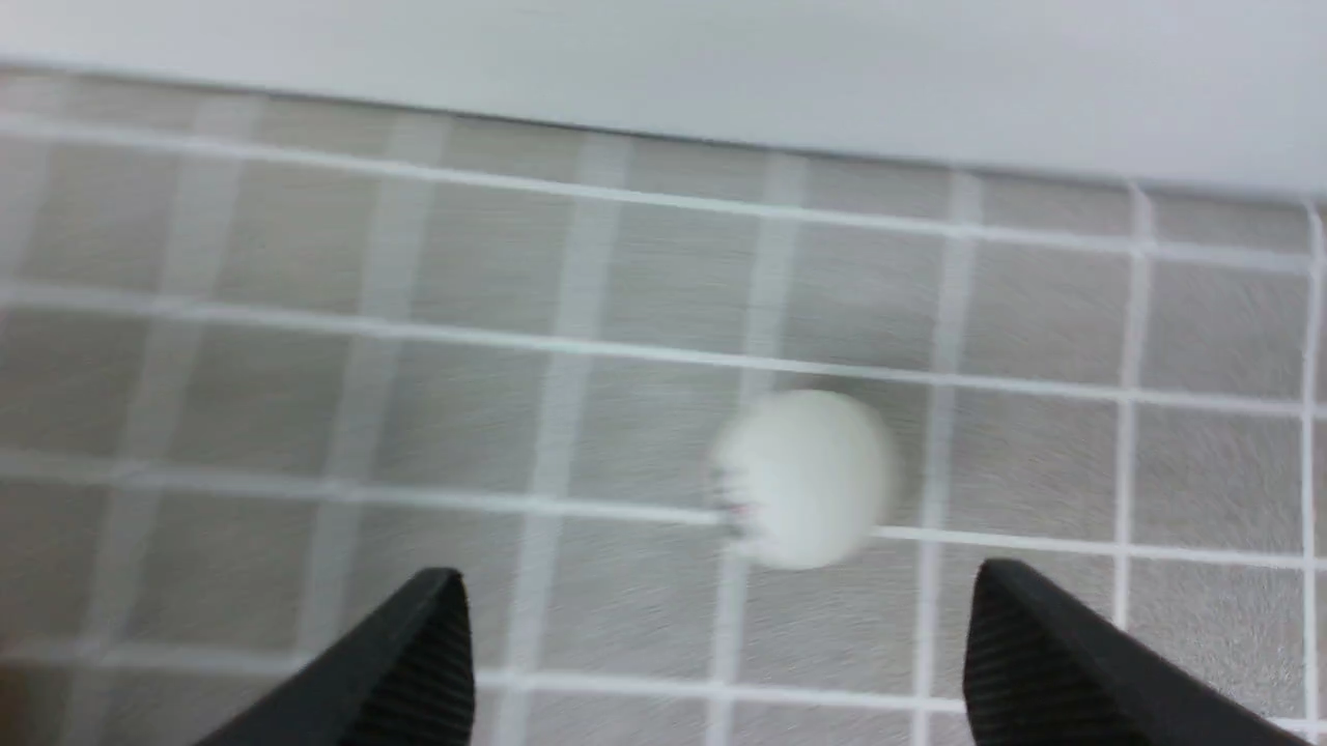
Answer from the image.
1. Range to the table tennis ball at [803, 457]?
~22.8 cm
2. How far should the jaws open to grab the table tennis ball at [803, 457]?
~4.5 cm
